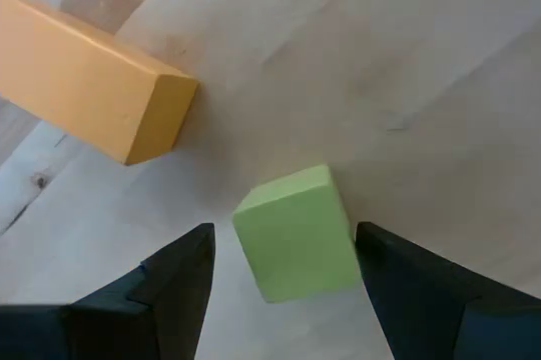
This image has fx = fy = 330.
<question>What's the left-right, up-down, front-back correction to get the jaws on the orange bar seen at (78, 74)?</question>
<answer>6.2 centimetres to the left, 5.3 centimetres up and 0.0 centimetres back.</answer>
<question>what depth is the light green cube seen at (296, 235) at</question>
<answer>~8.8 centimetres.</answer>
